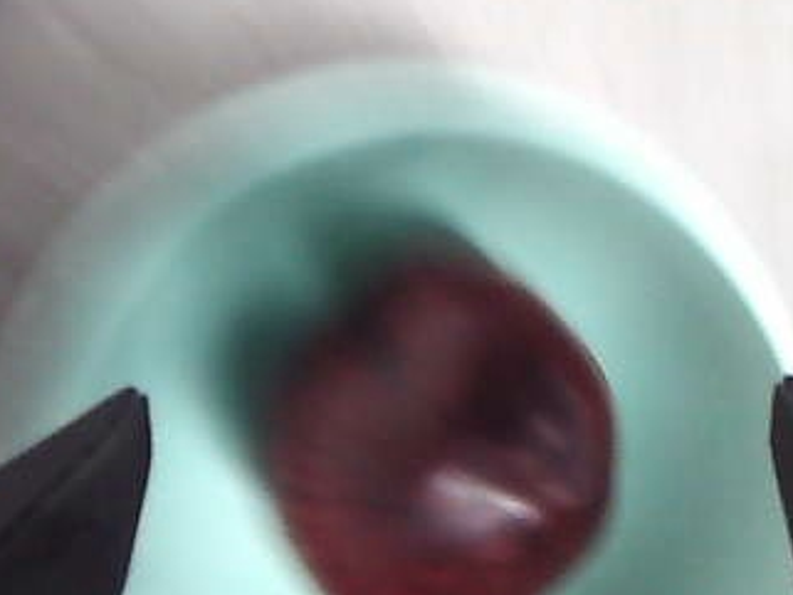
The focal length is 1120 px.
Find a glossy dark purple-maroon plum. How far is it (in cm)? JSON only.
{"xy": [443, 413], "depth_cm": 16.9}
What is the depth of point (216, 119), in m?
0.223
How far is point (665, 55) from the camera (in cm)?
23.7
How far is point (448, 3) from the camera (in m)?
0.232
